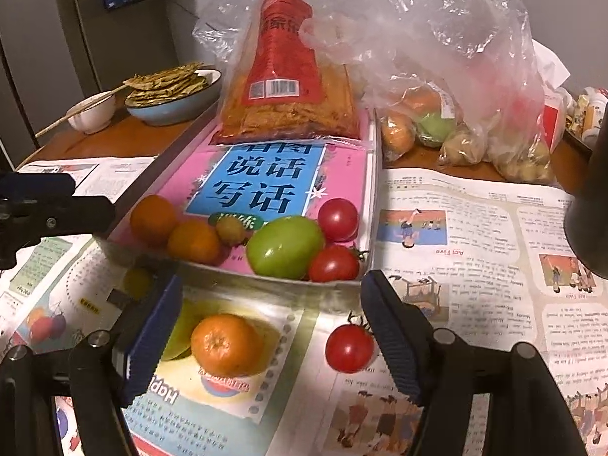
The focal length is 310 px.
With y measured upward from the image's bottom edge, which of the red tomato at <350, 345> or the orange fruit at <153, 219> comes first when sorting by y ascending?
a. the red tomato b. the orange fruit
a. the red tomato
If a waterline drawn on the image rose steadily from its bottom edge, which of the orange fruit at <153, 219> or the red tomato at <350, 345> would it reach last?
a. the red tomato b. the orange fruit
b. the orange fruit
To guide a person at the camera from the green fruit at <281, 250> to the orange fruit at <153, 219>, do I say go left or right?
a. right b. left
b. left
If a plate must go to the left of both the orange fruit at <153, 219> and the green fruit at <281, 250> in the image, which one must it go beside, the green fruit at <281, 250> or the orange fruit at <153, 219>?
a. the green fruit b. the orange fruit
b. the orange fruit
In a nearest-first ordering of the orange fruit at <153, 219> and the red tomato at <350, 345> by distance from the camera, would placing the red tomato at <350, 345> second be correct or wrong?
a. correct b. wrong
b. wrong
